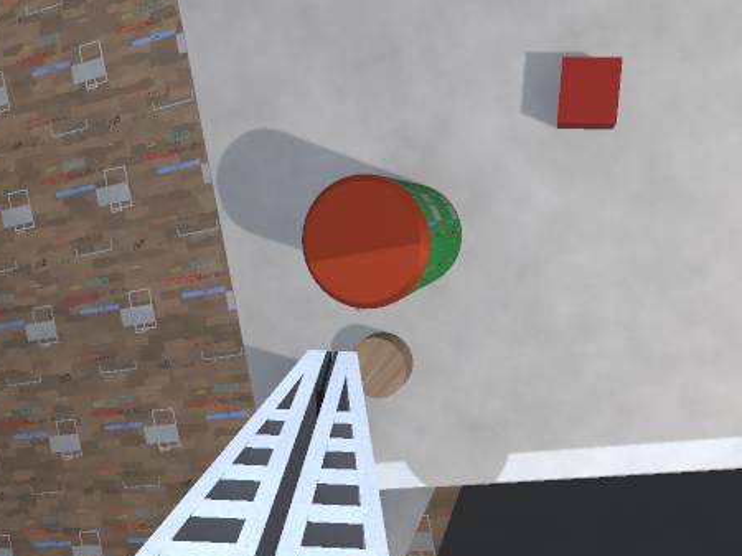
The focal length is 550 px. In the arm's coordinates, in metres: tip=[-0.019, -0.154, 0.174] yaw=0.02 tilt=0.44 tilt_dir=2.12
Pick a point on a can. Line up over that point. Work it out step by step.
Can: pixel (378, 240)
Spot straight below the gripper: (479, 266)
Offset right in the image ≈ -0.041 m
Offset up in the image ≈ 0.022 m
Image right, in the arm's axes = (cos(yaw), sin(yaw)) = (cos(0.02), sin(0.02)) = (1.000, 0.020)
Image up, in the arm's axes = (-sin(yaw), cos(yaw)) = (-0.020, 1.000)
Move = offset right × image right + offset up × image up = -0.041 × (1.000, 0.020) + 0.022 × (-0.020, 1.000) = (-0.041, 0.021) m
Goal = tip + move = (-0.019, -0.154) + (-0.041, 0.021) = (-0.060, -0.133) m
Length of the move = √((-0.041)² + 0.021²) = 0.046 m
Lined up before the move (within 0.02 m)? 0.046 ≥ 0.02, so no
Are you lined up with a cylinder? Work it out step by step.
Cylinder: pixel (383, 363)
Spot straight below the gripper: (479, 266)
Offset right in the image ≈ -0.062 m
Offset up in the image ≈ -0.073 m
Image right, in the arm's axes = (cos(yaw), sin(yaw)) = (cos(0.02), sin(0.02)) = (1.000, 0.020)
Image up, in the arm's axes = (-sin(yaw), cos(yaw)) = (-0.020, 1.000)
Move = offset right × image right + offset up × image up = -0.062 × (1.000, 0.020) + (-0.073) × (-0.020, 1.000) = (-0.061, -0.074) m
Goal = tip + move = (-0.019, -0.154) + (-0.061, -0.074) = (-0.080, -0.228) m
Length of the move = √((-0.061)² + (-0.074)²) = 0.096 m
Lined up (within 0.02 m)? 0.096 ≥ 0.02, so no
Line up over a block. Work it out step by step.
Block: pixel (589, 93)
Spot straight below the gripper: (479, 266)
Offset right in the image ≈ 0.066 m
Offset up in the image ≈ 0.115 m
Image right, in the arm's axes = (cos(yaw), sin(yaw)) = (cos(0.02), sin(0.02)) = (1.000, 0.020)
Image up, in the arm's axes = (-sin(yaw), cos(yaw)) = (-0.020, 1.000)
Move = offset right × image right + offset up × image up = 0.066 × (1.000, 0.020) + 0.115 × (-0.020, 1.000) = (0.064, 0.116) m
Goal = tip + move = (-0.019, -0.154) + (0.064, 0.116) = (0.045, -0.038) m
Length of the move = √(0.064² + 0.116²) = 0.132 m
Lined up before the move (within 0.02 m)? 0.132 ≥ 0.02, so no
